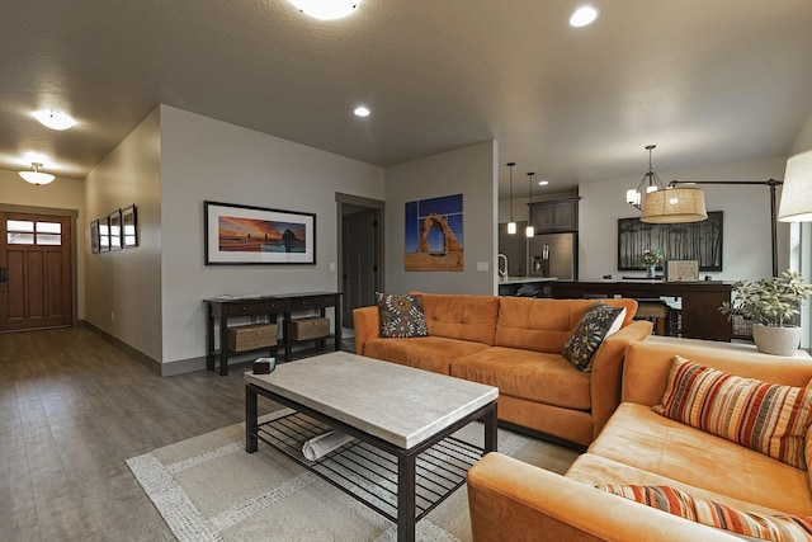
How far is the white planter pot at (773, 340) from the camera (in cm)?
193.0
